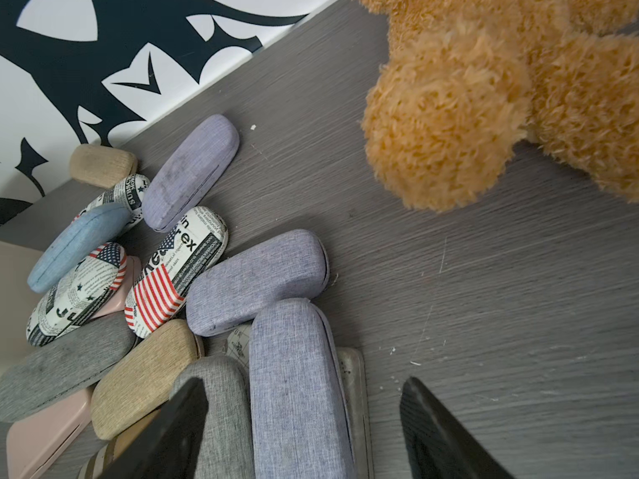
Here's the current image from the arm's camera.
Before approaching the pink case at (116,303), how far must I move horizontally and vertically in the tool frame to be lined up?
0.222 meters left and 0.128 meters down
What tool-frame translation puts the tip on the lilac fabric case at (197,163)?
0.132 meters left, 0.005 meters up and 0.266 meters forward
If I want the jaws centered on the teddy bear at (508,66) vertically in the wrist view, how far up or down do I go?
0.091 meters up
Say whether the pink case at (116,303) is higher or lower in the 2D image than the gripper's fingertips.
higher
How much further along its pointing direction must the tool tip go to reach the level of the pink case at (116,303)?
0.191 meters
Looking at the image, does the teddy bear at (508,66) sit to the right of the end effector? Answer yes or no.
yes
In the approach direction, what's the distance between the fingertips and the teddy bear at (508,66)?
0.057 meters
